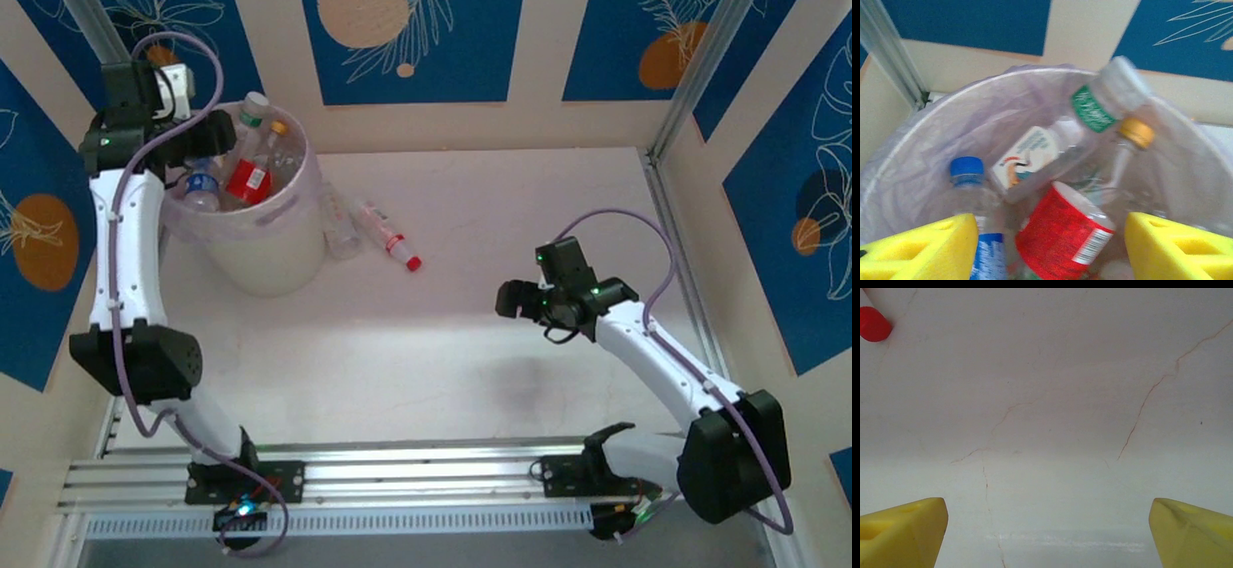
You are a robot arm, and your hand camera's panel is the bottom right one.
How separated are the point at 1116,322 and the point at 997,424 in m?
0.13

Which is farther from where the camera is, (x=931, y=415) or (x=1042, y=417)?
(x=931, y=415)

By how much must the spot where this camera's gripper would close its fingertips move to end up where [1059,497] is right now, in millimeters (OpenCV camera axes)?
(10, 25, 102)

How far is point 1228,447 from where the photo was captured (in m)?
0.16

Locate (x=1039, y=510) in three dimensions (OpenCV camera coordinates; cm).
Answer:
(-0.5, 7.3, 20.1)

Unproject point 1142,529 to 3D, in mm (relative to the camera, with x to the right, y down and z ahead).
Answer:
(76, 78, 176)

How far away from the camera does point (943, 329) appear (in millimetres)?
228

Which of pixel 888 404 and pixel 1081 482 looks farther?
pixel 888 404

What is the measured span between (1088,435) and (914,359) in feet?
0.64

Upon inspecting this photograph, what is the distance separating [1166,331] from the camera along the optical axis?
17.1 cm

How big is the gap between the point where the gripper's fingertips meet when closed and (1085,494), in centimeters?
10.3

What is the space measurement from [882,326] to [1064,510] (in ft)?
0.85

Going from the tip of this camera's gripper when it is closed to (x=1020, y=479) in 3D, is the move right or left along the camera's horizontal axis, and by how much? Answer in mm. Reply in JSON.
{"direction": "left", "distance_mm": 24}

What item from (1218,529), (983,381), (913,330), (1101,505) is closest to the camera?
(1218,529)

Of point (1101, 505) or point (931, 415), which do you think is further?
point (931, 415)

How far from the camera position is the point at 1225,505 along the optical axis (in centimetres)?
16.1

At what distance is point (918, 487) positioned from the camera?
239 mm

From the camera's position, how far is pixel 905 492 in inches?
9.59

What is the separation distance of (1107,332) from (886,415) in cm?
24.2

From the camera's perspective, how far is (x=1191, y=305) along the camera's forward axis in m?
0.17

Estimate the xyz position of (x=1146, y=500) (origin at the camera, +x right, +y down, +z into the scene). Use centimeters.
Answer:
(7.8, 5.6, 17.6)

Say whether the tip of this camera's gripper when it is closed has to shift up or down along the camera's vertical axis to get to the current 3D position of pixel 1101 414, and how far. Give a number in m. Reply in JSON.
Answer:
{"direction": "up", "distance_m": 0.045}

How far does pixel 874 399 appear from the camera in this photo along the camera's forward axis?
0.26 metres

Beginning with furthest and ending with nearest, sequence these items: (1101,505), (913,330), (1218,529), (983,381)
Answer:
1. (913,330)
2. (983,381)
3. (1101,505)
4. (1218,529)

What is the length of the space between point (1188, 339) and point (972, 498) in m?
0.23

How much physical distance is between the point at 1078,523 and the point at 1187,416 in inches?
4.73

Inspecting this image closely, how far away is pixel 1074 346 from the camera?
191 millimetres
